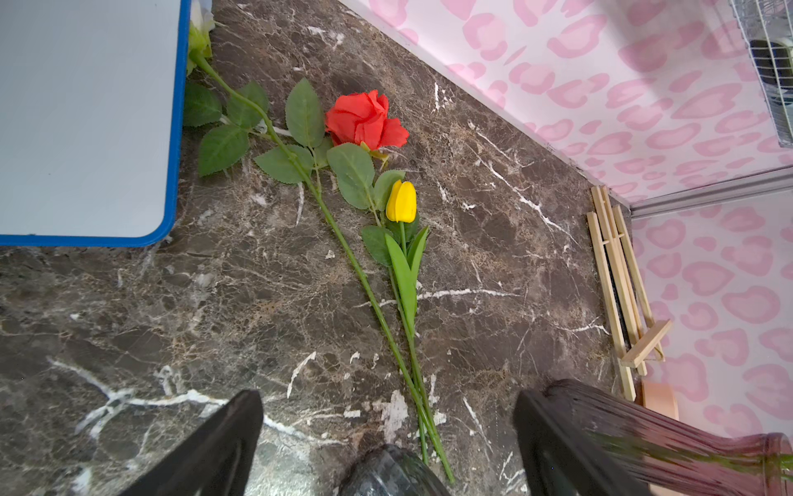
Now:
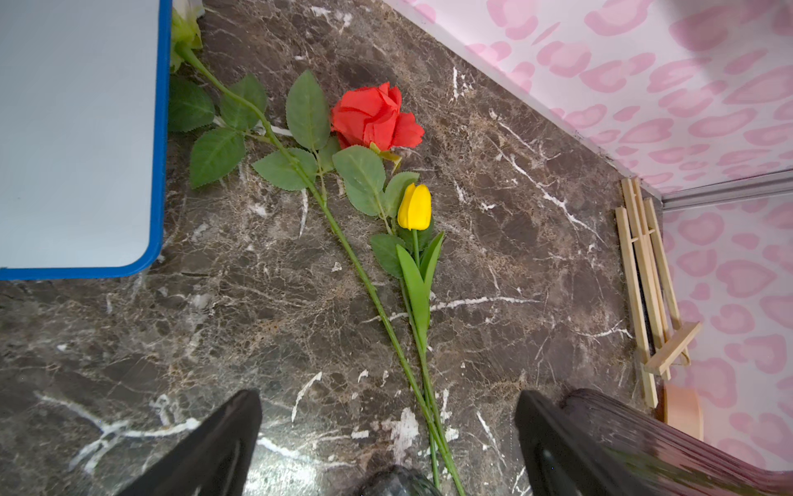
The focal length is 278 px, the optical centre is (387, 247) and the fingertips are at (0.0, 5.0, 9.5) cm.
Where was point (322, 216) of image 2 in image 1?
[317, 207]
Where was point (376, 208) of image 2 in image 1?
[366, 202]
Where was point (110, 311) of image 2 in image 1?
[120, 285]
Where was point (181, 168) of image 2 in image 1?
[190, 159]
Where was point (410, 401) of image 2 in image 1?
[400, 384]
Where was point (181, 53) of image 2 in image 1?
[194, 59]
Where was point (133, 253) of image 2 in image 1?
[147, 226]
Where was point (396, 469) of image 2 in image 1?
[387, 448]
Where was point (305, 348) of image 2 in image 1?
[300, 328]
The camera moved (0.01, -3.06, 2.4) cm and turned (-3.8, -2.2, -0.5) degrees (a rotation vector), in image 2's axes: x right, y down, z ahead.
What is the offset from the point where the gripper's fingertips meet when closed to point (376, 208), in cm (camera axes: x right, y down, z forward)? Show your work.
Same point in image 1: (366, 202)
Lens distortion: small
Corrected for the turn = (366, 202) rotated by (3.8, 2.2, 0.5) degrees = (377, 183)
Disparity in y = 183 - 208 = -25 px
Pixels from centre = 183 - 247 = -64 px
Depth = (focal length × move down - pixels from centre × move ahead) / disparity = (278 × (-3.06) - (-64) × 2.4) / (-25) = (-850.68 - (-153.6)) / (-25) = -697.08 / (-25) = 27.9 cm
Right of the camera ≈ -1.1 cm
Down from the camera ≈ -3.6 cm
From the fingertips = (right, down, depth) - fingertips = (-1.1, -3.6, 27.9) - (0.0, 5.0, 9.5) = (-1.1, -8.6, 18.4) cm
Is that point where the fingertips would close? no
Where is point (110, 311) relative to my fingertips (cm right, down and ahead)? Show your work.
Same point in image 1: (120, 285)
Lens distortion: small
Corrected for the turn = (120, 285) rotated by (3.8, 2.2, 0.5) degrees = (141, 263)
Disparity in y = 263 - 311 = -48 px
Pixels from centre = 263 - 247 = 16 px
Depth = (focal length × move down - pixels from centre × move ahead) / disparity = (278 × (-3.06) - 16 × 2.4) / (-48) = (-850.68 - 38.4) / (-48) = -889.08 / (-48) = 18.5 cm
Right of the camera ≈ -18.5 cm
Down from the camera ≈ 4.0 cm
From the fingertips = (right, down, depth) - fingertips = (-18.5, 4.0, 18.5) - (0.0, 5.0, 9.5) = (-18.5, -1.0, 9.0) cm
Is that point where the fingertips would close? no
